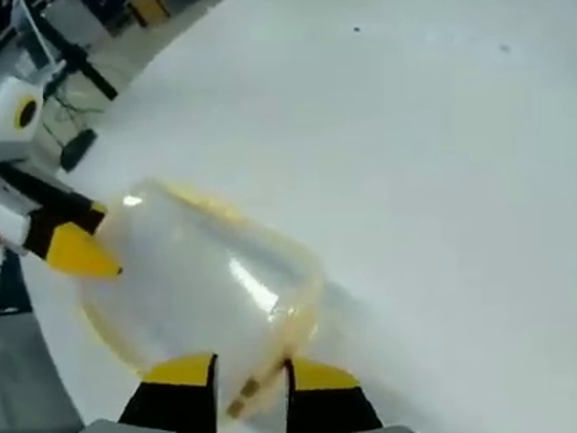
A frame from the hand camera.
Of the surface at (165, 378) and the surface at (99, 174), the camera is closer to the surface at (165, 378).
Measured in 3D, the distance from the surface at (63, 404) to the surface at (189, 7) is 199 inches.
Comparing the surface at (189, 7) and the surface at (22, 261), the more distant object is the surface at (189, 7).
